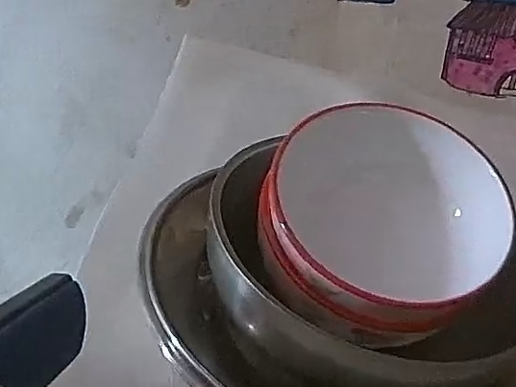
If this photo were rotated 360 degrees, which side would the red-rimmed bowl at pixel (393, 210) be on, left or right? right
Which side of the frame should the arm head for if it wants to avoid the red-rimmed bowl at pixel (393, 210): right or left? left
